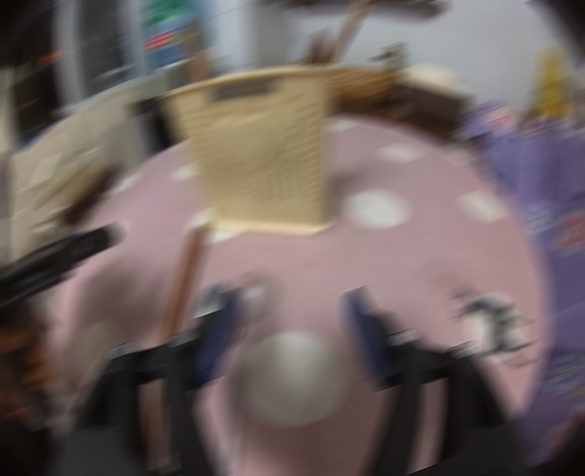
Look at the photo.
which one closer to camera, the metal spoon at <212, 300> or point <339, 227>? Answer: the metal spoon at <212, 300>
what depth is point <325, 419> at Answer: 0.106 meters
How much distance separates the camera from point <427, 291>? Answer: 0.167 meters
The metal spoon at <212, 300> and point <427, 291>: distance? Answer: 0.178 meters
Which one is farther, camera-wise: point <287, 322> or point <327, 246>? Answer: point <327, 246>
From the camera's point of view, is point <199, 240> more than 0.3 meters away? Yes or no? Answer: no
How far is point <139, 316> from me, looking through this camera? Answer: 0.164 meters
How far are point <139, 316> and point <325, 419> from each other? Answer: 0.178 meters
